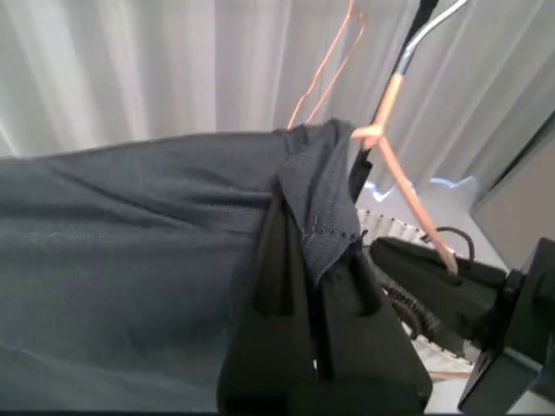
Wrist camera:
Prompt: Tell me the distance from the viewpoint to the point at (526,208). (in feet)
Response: 5.1

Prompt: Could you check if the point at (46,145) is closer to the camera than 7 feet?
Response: Yes.

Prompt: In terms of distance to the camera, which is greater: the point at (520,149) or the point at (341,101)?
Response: point at (520,149)

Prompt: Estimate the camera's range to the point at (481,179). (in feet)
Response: 6.2

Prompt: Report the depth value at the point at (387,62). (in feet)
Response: 4.1

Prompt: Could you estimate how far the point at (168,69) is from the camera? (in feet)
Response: 3.8

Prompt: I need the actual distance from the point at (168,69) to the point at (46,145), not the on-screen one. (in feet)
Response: 1.7

